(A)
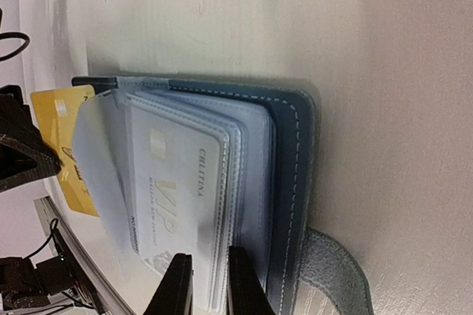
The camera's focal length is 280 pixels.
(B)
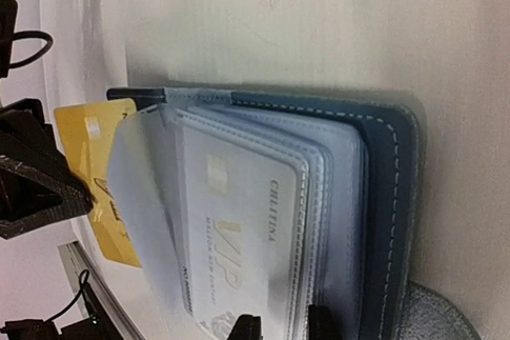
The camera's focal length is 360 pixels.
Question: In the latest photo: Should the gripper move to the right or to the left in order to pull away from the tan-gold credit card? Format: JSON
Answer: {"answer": "right"}

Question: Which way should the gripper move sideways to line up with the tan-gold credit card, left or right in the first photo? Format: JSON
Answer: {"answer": "left"}

